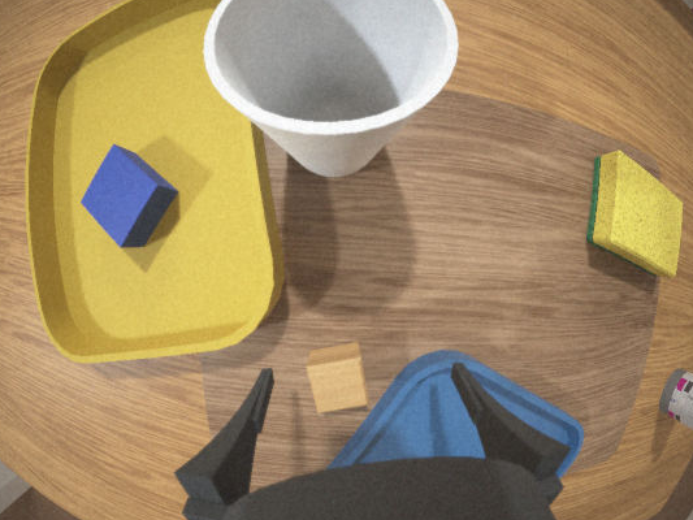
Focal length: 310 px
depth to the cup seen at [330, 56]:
12 centimetres
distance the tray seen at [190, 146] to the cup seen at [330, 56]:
9 centimetres
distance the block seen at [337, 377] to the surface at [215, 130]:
15 centimetres
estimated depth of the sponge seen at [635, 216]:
14 centimetres
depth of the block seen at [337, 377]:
14 centimetres
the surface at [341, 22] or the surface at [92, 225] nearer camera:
the surface at [341, 22]
